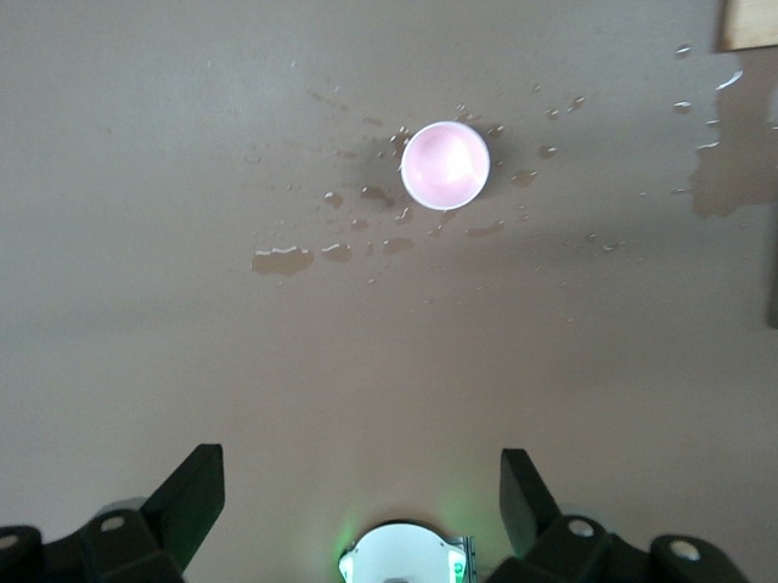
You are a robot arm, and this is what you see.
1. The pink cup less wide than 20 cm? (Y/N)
Y
